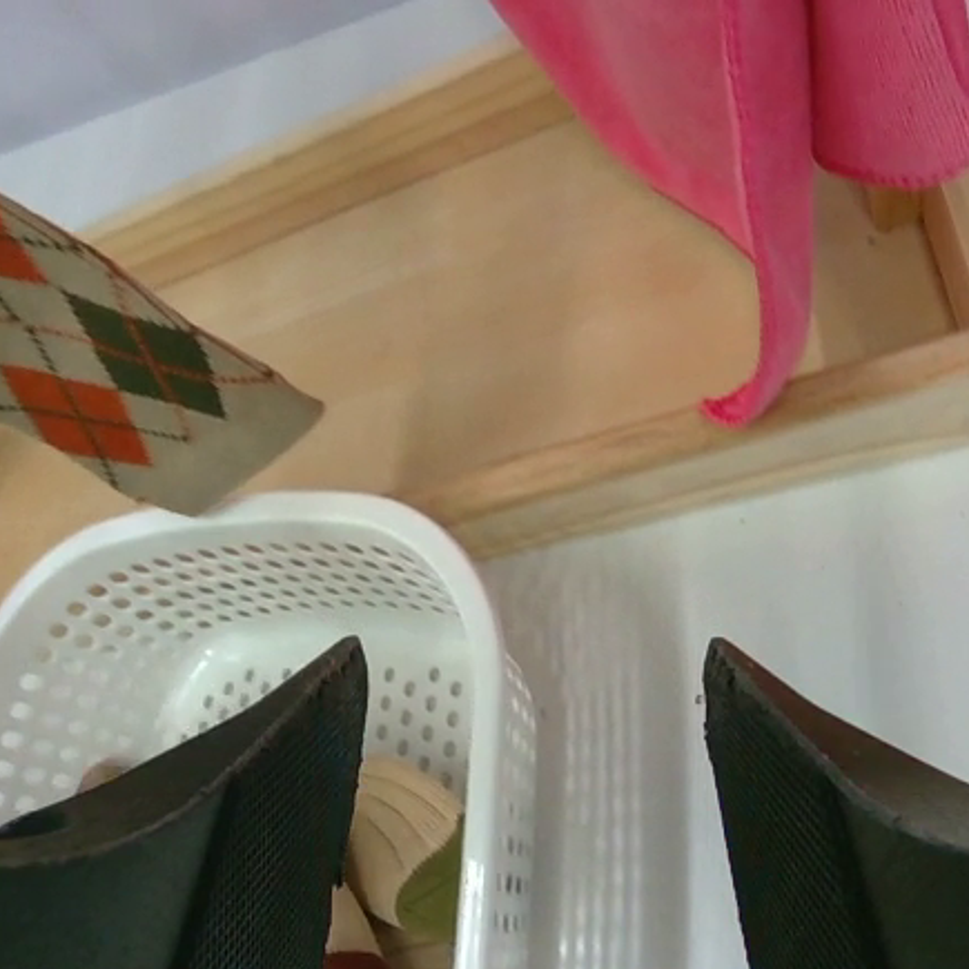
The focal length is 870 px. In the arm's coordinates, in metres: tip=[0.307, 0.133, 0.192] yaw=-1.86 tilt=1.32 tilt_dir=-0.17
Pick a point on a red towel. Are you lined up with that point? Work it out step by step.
Red towel: pixel (682, 76)
Where the gripper would land, going straight down: (741, 790)
Offset right in the picture ≈ 0.027 m (measured in the arm's xy plane; from this camera angle, the point appears left of the landing spot)
Offset up in the picture ≈ 0.190 m
Picture right, in the arm's axes = (cos(yaw), sin(yaw)) = (cos(-1.86), sin(-1.86)) = (-0.285, -0.958)
Picture up, in the arm's axes = (-sin(yaw), cos(yaw)) = (0.958, -0.285)
Move = offset right × picture right + offset up × picture up = 0.027 × (-0.285, -0.958) + 0.190 × (0.958, -0.285) = (0.174, -0.080) m
New position = tip + move = (0.307, 0.133) + (0.174, -0.080) = (0.481, 0.053) m
Length of the move = √(0.174² + (-0.080)²) = 0.192 m
Lined up (within 0.02 m)? 0.192 ≥ 0.02, so no
